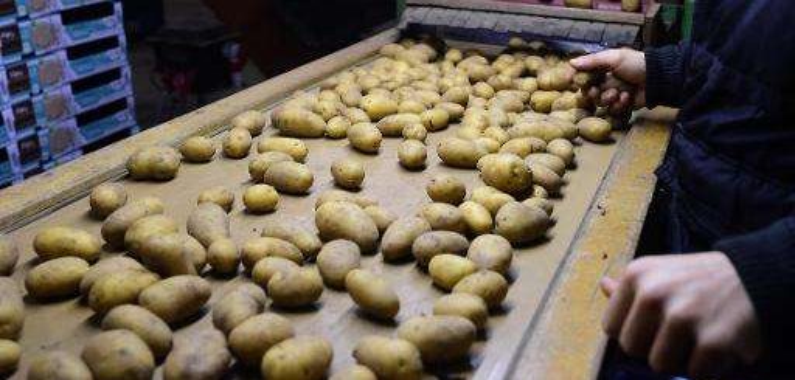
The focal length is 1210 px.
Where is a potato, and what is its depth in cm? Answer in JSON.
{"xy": [440, 337], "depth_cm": 134.3}
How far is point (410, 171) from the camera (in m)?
1.796
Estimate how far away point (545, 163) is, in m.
1.737
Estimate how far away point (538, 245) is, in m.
1.572
